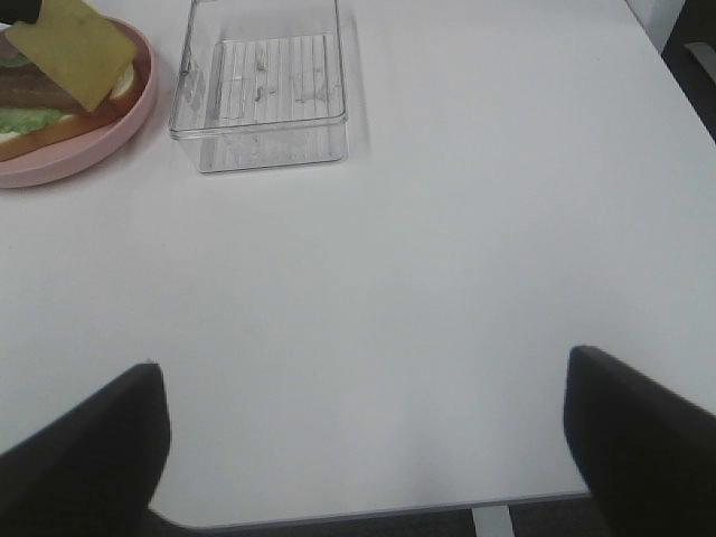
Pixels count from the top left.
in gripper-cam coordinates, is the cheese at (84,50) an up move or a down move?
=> That's a move up.
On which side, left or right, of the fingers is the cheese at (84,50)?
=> I'd say left.
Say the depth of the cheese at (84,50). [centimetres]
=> Around 45.6 centimeters.
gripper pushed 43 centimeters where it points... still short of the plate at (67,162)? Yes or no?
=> no
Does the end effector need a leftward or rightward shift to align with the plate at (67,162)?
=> left
